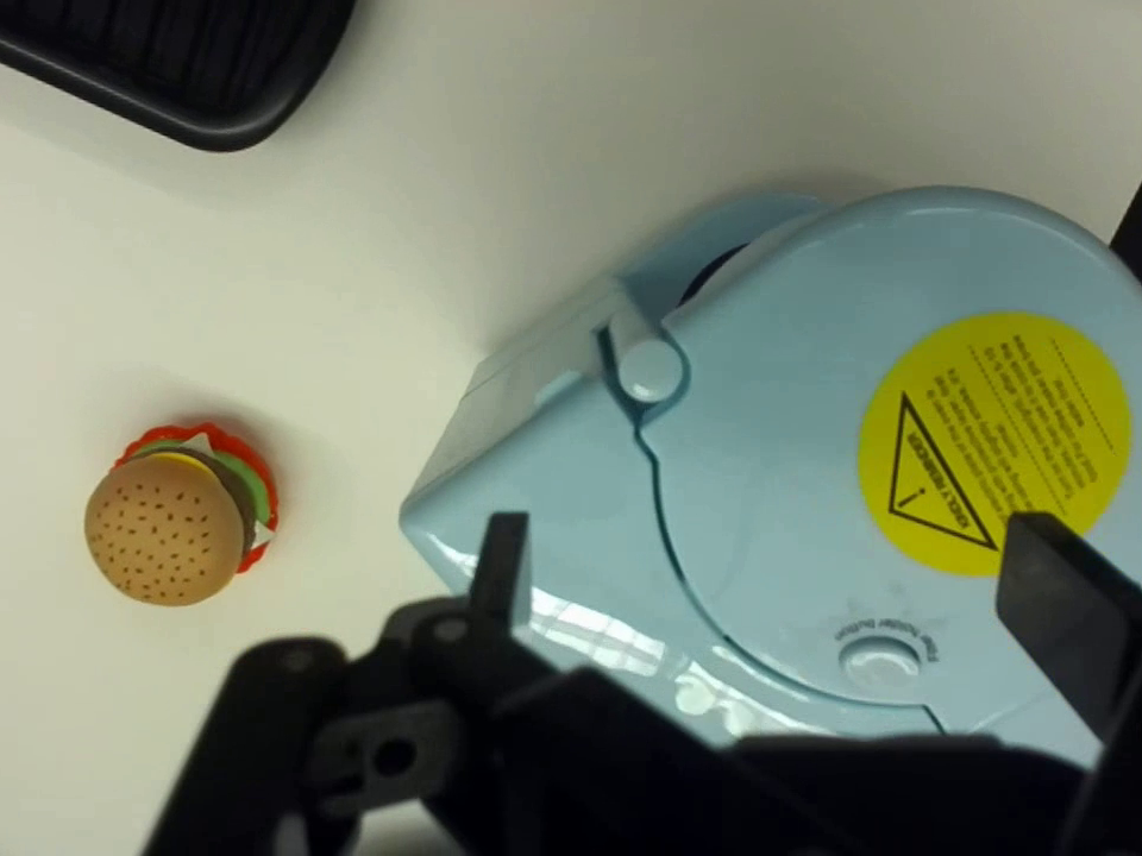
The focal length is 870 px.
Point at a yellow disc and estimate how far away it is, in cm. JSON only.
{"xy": [993, 438], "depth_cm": 20.7}
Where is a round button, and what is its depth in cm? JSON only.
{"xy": [882, 663], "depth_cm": 22.0}
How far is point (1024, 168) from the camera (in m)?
0.397
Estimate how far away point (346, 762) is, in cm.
10.7
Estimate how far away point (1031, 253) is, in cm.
19.8
